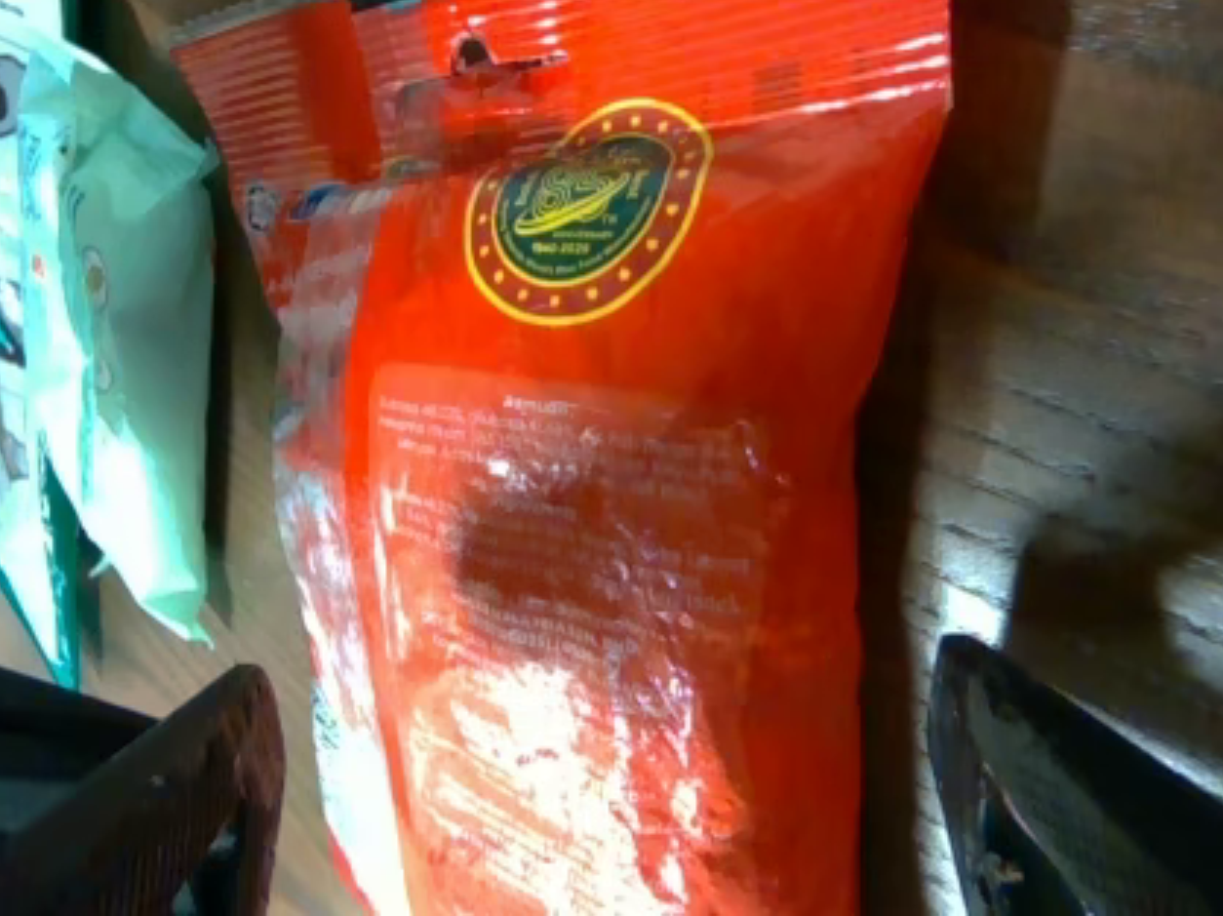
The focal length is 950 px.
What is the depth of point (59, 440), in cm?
23.2
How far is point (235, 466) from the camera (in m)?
0.22
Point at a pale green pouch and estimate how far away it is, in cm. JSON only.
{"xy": [112, 168], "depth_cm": 18.6}
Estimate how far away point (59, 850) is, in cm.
6.1
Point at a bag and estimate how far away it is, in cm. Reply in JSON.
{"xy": [580, 124], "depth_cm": 11.3}
